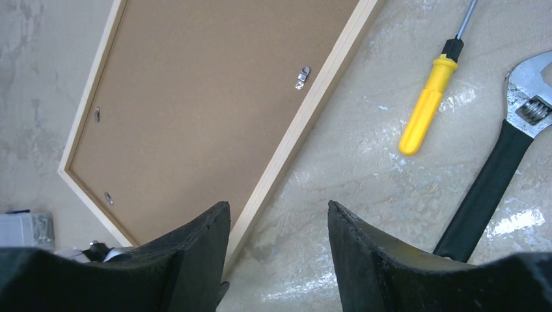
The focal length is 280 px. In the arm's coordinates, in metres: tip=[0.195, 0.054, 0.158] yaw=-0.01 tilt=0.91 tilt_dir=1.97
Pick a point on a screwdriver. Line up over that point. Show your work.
Screwdriver: at (445, 64)
Where the gripper would land: (345, 185)
Offset right in the image ≈ 0.084 m
Offset up in the image ≈ 0.102 m
Image right, in the arm's axes = (cos(yaw), sin(yaw)) = (cos(-0.01), sin(-0.01)) = (1.000, -0.010)
Image up, in the arm's axes = (-sin(yaw), cos(yaw)) = (0.010, 1.000)
Move = offset right × image right + offset up × image up = 0.084 × (1.000, -0.010) + 0.102 × (0.010, 1.000) = (0.085, 0.101) m
Target = tip + move = (0.195, 0.054) + (0.085, 0.101) = (0.280, 0.155) m
Distance to move = √(0.085² + 0.101²) = 0.132 m
Lined up before moving (within 0.02 m)? 0.132 ≥ 0.02, so no
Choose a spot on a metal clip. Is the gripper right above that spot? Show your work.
Metal clip: at (305, 71)
Where the gripper would land: (345, 185)
Offset right in the image ≈ -0.037 m
Offset up in the image ≈ 0.113 m
Image right, in the arm's axes = (cos(yaw), sin(yaw)) = (cos(-0.01), sin(-0.01)) = (1.000, -0.010)
Image up, in the arm's axes = (-sin(yaw), cos(yaw)) = (0.010, 1.000)
Move = offset right × image right + offset up × image up = -0.037 × (1.000, -0.010) + 0.113 × (0.010, 1.000) = (-0.036, 0.113) m
Target = tip + move = (0.195, 0.054) + (-0.036, 0.113) = (0.159, 0.167) m
Distance to move = √((-0.036)² + 0.113²) = 0.119 m
Lined up (within 0.02 m)? 0.119 ≥ 0.02, so no
